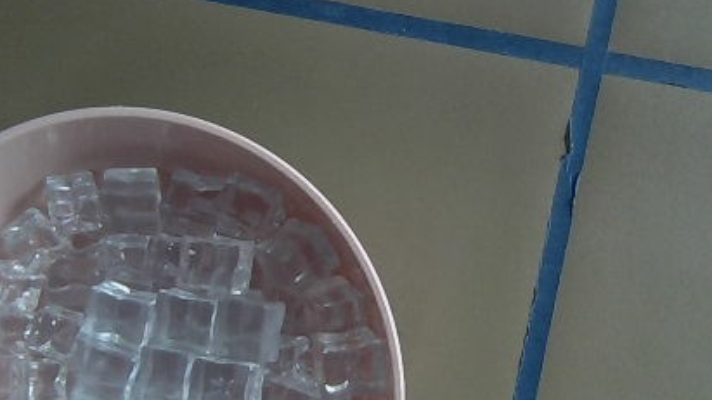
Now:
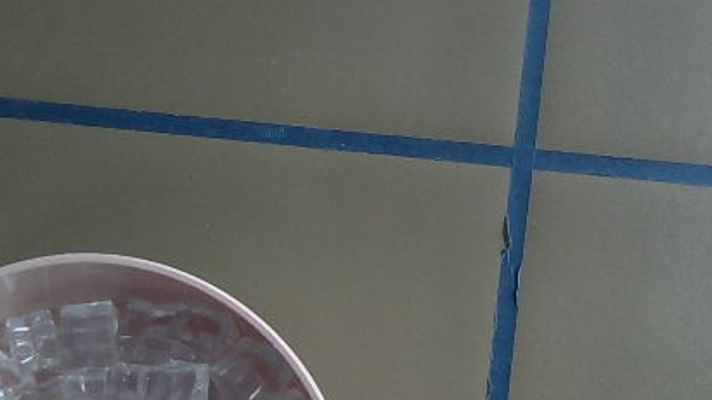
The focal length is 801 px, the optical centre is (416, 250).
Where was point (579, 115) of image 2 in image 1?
[657, 18]
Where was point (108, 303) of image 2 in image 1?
[152, 171]
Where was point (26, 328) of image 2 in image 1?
[67, 187]
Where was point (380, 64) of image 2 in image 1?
out of view
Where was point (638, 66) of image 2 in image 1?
out of view
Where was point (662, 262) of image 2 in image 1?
out of view
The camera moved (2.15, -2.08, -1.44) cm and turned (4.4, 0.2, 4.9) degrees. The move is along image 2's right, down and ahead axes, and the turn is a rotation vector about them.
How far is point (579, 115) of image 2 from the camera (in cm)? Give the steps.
Match in image 1: (657, 18)
Lens distortion: small
With the camera's turn undone = (657, 18) rotated by (-4.4, -0.2, -4.9) degrees = (632, 64)
Disparity in x = 632 - 579 = 53 px
Pixels from centre = 632 - 416 = 216 px
Depth = (focal length * move right - pixels from centre * move ahead) / disparity = (801 * 2.15 - 216 * (-1.44)) / 53 = (1722.15 - (-311.04)) / 53 = 2033.19 / 53 = 38.4 cm
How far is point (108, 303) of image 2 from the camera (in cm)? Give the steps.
Match in image 1: (152, 171)
Lens distortion: small
With the camera's turn undone = (152, 171) rotated by (-4.4, -0.2, -4.9) degrees = (147, 255)
Disparity in y = 255 - 303 = -48 px
Pixels from centre = 255 - 250 = 5 px
Depth = (focal length * move down - pixels from centre * move ahead) / disparity = (801 * (-2.08) - 5 * (-1.44)) / (-48) = (-1666.08 - (-7.2)) / (-48) = -1658.88 / (-48) = 34.6 cm
